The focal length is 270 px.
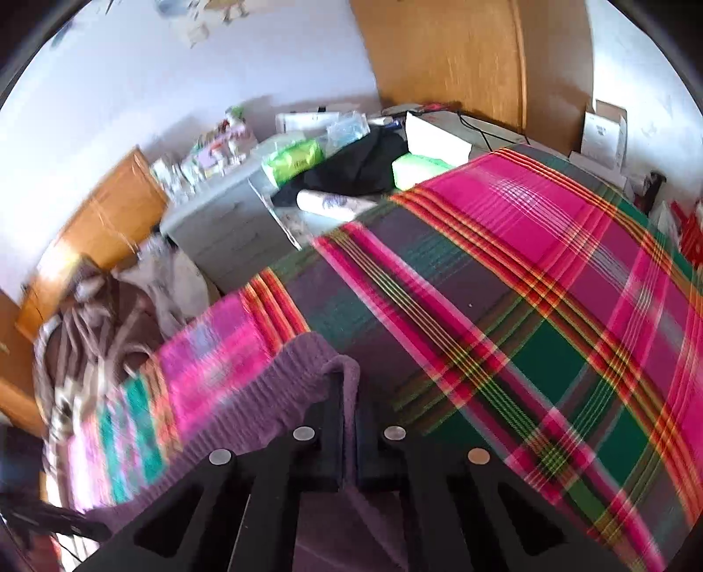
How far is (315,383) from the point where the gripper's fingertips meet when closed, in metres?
0.021

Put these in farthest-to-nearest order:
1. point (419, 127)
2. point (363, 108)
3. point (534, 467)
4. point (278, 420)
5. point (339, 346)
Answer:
point (363, 108) → point (419, 127) → point (339, 346) → point (278, 420) → point (534, 467)

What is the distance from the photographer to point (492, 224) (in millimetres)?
174

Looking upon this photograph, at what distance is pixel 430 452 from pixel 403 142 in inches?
21.93

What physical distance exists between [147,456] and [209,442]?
0.085m

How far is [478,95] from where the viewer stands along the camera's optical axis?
0.540 meters

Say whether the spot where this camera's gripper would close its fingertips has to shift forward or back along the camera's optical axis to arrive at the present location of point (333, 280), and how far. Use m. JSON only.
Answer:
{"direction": "forward", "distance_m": 0.056}

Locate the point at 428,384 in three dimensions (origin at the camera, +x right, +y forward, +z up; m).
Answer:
(0.041, 0.133, -0.039)

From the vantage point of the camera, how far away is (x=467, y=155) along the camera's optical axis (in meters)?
0.276

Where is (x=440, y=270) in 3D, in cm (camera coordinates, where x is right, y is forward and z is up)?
(5.9, 16.6, 2.4)

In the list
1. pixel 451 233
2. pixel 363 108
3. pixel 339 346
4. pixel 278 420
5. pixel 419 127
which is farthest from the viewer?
pixel 363 108

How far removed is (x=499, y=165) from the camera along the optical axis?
21.0cm

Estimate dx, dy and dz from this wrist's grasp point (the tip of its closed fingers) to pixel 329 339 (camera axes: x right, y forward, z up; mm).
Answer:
(-13, 33, 18)

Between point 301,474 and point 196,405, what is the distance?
140 mm

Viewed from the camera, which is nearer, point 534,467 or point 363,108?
point 534,467

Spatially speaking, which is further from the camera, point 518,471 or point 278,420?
point 278,420

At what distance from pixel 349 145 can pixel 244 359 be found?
0.512m

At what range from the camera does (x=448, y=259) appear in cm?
16.9

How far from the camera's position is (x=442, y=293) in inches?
6.19

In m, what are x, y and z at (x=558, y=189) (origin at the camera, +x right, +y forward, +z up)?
(0.194, 0.175, 0.110)

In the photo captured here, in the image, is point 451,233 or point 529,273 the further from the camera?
point 451,233

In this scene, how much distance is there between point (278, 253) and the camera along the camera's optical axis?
937 millimetres

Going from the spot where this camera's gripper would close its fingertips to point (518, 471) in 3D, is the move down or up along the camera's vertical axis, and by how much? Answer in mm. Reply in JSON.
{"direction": "down", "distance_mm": 42}

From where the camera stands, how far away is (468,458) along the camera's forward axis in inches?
2.50

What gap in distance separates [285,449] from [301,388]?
0.231ft

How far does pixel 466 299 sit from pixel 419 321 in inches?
1.28

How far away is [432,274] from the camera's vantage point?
16.6cm
